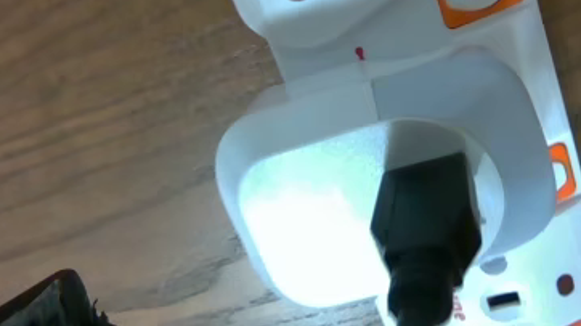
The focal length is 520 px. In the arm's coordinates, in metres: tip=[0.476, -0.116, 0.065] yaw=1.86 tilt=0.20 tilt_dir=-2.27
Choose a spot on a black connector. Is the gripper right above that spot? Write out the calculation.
Black connector: at (424, 227)
Where the gripper would land: (342, 237)
Error right in the image: about 0.015 m
Error up in the image: about 0.021 m
Image right, in the arm's axes = (cos(yaw), sin(yaw)) = (cos(1.86), sin(1.86)) = (-0.285, 0.958)
Image up, in the arm's axes = (-sin(yaw), cos(yaw)) = (-0.958, -0.285)
Move = error right * image right + error up * image up = 0.015 * (-0.285, 0.958) + 0.021 * (-0.958, -0.285) = (-0.024, 0.008) m
New position = tip + move = (0.476, -0.116) + (-0.024, 0.008) = (0.452, -0.108) m
Length of the move = sqrt((-0.024)^2 + 0.008^2) = 0.025 m
Lined up (within 0.02 m)? 0.025 >= 0.02, so no
